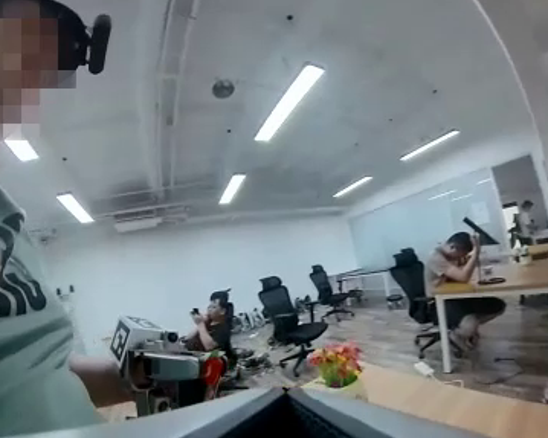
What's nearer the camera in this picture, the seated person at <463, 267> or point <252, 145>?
seated person at <463, 267>
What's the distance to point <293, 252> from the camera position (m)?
5.84
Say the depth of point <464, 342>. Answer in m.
1.59
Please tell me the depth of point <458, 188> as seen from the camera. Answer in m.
4.07
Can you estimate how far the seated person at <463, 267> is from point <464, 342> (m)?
0.83
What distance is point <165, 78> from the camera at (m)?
2.32
